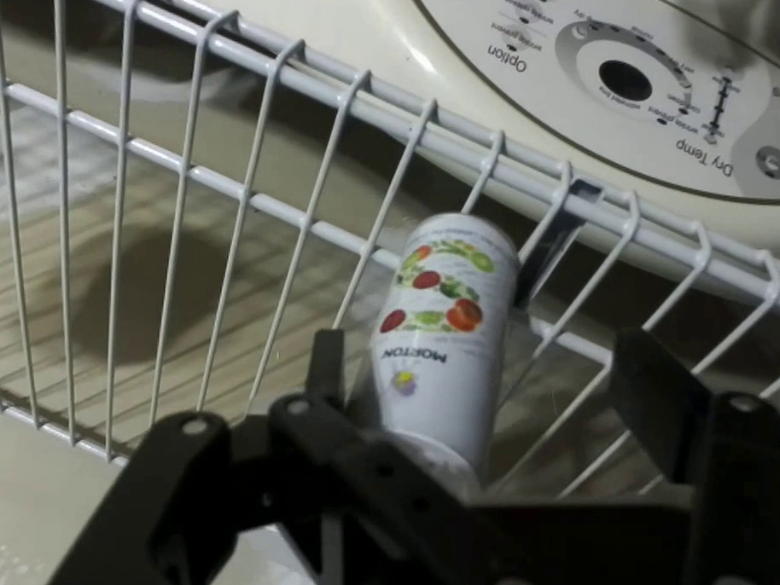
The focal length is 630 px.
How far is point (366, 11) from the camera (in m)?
0.364
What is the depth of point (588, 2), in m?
0.385
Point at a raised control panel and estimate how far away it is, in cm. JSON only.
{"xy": [669, 88], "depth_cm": 37.3}
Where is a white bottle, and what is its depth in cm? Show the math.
Position in the image: (447, 352)
Edges: (372, 334), (503, 354)
Apparent size = √((503 - 372)² + (354 - 334)²) = 133 px
Real size ≈ 3.8 cm
Distance = focal length · real size / apparent size = 630 · 3.8 / 133 = 18.0 cm
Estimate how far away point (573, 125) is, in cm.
35.2
